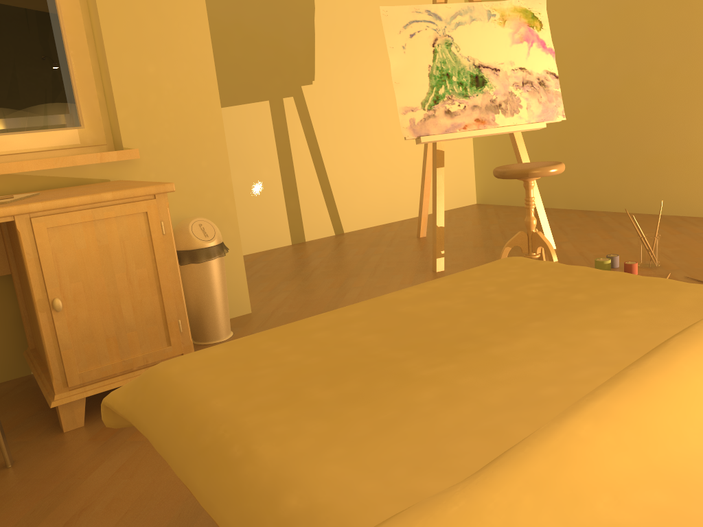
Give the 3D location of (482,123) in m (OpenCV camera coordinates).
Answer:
(0.74, -0.79, 3.40)

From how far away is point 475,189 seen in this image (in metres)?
5.69

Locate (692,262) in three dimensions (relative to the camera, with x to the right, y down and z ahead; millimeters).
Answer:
(1695, -5, 3027)

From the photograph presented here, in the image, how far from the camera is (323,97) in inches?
183

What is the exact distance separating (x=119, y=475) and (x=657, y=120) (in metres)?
4.02

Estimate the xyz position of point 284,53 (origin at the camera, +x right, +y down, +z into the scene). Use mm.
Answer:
(-487, -1526, 4430)

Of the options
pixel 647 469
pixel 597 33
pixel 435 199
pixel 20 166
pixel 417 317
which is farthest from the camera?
pixel 597 33

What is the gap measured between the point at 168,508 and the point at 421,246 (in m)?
2.87

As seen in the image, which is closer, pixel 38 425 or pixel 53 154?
pixel 38 425

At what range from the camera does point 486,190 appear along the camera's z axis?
5.59 m

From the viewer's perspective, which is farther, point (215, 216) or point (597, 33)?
point (597, 33)

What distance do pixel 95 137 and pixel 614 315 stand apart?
7.31ft

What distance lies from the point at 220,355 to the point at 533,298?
687mm

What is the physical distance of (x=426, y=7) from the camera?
3.33 metres

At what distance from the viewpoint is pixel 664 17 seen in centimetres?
398

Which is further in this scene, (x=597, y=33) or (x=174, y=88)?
(x=597, y=33)

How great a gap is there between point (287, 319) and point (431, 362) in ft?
5.93

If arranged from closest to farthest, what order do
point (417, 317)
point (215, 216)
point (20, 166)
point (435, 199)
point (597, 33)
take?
point (417, 317) → point (20, 166) → point (215, 216) → point (435, 199) → point (597, 33)

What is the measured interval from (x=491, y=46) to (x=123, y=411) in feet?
9.85

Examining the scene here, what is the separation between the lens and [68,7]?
8.14 feet

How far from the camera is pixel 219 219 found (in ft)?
9.27

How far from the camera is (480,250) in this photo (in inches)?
149

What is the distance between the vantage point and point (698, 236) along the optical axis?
354cm
